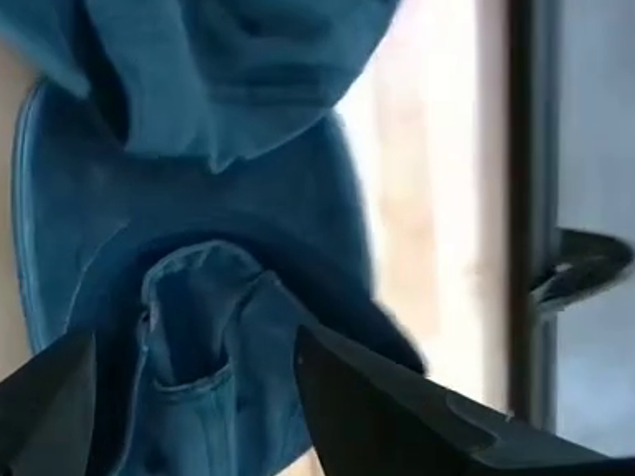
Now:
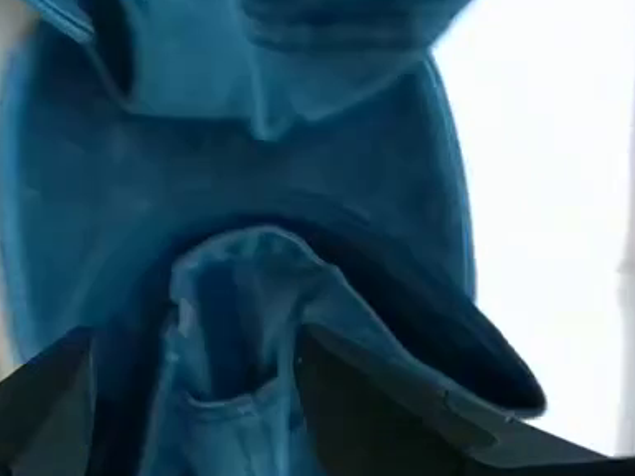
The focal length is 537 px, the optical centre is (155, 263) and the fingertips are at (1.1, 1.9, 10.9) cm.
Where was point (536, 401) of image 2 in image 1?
[421, 369]
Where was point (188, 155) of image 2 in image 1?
[154, 185]
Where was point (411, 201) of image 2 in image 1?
[323, 219]
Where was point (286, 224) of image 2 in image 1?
[232, 239]
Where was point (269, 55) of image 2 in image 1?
[221, 109]
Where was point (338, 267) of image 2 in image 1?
[275, 272]
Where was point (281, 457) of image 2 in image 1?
[231, 431]
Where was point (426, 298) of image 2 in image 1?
[339, 296]
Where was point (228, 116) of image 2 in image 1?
[193, 155]
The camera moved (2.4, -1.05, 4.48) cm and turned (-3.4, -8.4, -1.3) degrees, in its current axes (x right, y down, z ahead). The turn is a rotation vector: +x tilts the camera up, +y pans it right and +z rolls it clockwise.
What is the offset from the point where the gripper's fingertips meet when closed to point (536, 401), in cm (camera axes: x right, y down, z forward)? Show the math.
In image 1: (421, 369)
Lens distortion: small
With the camera's turn undone = (421, 369) rotated by (3.4, 8.4, 1.3) degrees = (521, 352)
Shift in y = 352 - 401 = -49 px
Pixels from centre = 352 - 263 = 89 px
Depth = (focal length × move down - pixels from centre × move ahead) / shift = (537 × (-1.05) - 89 × 4.48) / (-49) = (-563.85 - 398.72) / (-49) = -962.57 / (-49) = 19.6 cm
Right of the camera ≈ 14.1 cm
Down from the camera ≈ 5.2 cm
Offset = (right, down, depth) - fingertips = (14.1, 5.2, 19.6) - (1.1, 1.9, 10.9) = (13.0, 3.3, 8.7) cm
Between the fingers? no
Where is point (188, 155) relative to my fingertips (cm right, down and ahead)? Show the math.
In image 1: (154, 185)
Lens distortion: small
With the camera's turn undone = (154, 185) rotated by (3.4, 8.4, 1.3) degrees = (236, 152)
Shift in x = 236 - 188 = 48 px
Pixels from centre = 236 - 155 = 81 px
Depth = (focal length × move right - pixels from centre × move ahead) / shift = (537 × 2.4 - 81 × 4.48) / 48 = (1288.8 - 362.88) / 48 = 925.92 / 48 = 19.3 cm
Right of the camera = (x - centre x) × depth / focal length = (188 - 155) × 19.3 / 537 = 1.2 cm
Down from the camera = (y - centre y) × depth / focal length = (155 - 263) × 19.3 / 537 = -3.9 cm
Offset = (right, down, depth) - fingertips = (1.2, -3.9, 19.3) - (1.1, 1.9, 10.9) = (0.1, -5.8, 8.4) cm
Between the fingers? no
